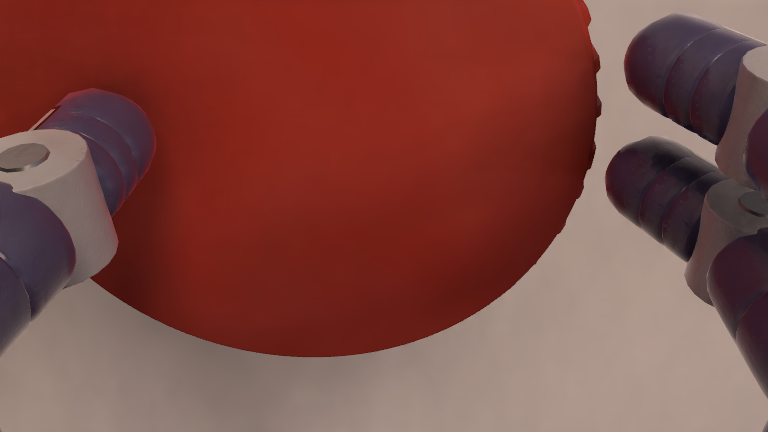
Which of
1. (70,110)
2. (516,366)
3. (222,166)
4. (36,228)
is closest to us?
(36,228)

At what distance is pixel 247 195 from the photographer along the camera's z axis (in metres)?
0.146

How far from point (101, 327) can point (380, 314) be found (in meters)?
0.164

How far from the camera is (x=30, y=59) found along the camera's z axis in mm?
130

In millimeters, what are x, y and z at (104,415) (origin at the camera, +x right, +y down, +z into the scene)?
(-124, 88, 313)

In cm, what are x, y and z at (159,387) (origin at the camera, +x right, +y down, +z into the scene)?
(-9.6, 7.3, 30.1)

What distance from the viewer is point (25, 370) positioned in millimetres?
298

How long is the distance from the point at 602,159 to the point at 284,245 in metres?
0.124

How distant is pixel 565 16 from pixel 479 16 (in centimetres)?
1.5

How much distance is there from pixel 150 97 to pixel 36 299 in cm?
5.1

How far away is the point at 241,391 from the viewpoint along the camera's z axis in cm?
30.1

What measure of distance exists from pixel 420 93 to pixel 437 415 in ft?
0.677

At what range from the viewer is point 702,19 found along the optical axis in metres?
0.114

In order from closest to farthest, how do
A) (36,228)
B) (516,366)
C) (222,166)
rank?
(36,228)
(222,166)
(516,366)

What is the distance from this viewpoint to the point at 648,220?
0.400ft

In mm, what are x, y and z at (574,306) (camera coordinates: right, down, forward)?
(72, 34, 268)

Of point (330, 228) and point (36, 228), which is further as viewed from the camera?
point (330, 228)

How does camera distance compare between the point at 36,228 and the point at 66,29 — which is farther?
the point at 66,29

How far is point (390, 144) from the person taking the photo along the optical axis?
13.8 centimetres

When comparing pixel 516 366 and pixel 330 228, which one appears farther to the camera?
pixel 516 366

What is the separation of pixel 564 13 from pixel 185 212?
8.5cm

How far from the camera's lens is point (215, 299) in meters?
0.163

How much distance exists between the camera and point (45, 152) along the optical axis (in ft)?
0.342
